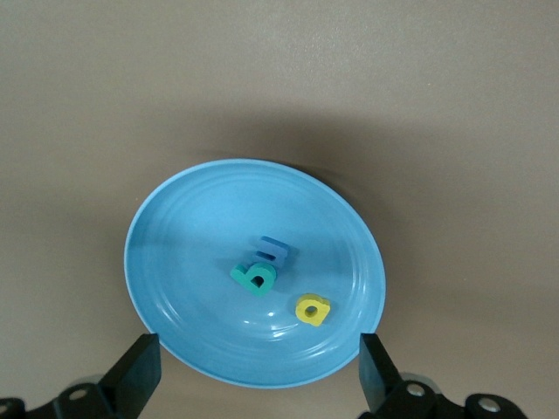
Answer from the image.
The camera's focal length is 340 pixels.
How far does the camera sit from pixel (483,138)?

approximately 0.222 meters

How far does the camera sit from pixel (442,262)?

approximately 0.256 meters

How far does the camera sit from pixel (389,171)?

approximately 0.237 meters

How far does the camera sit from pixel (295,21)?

approximately 0.211 meters

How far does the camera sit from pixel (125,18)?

approximately 0.222 meters

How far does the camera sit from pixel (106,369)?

approximately 0.339 meters

